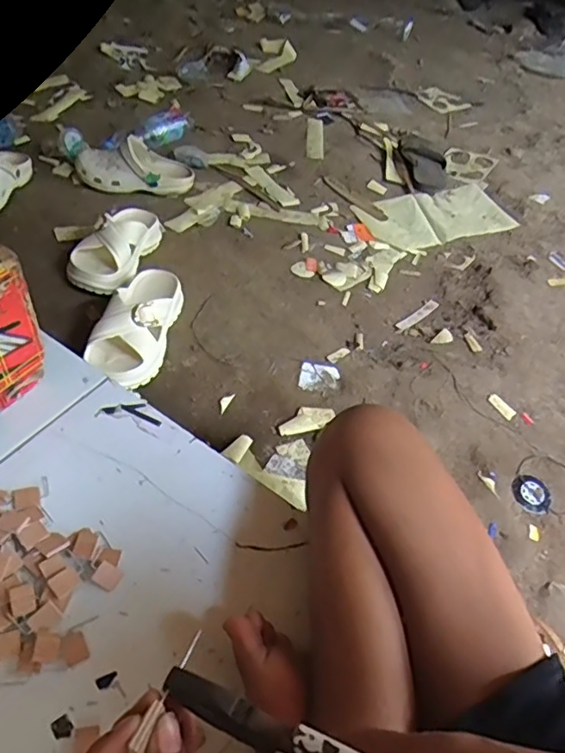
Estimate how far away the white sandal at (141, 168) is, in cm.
120.8
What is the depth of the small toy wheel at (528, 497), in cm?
77.1
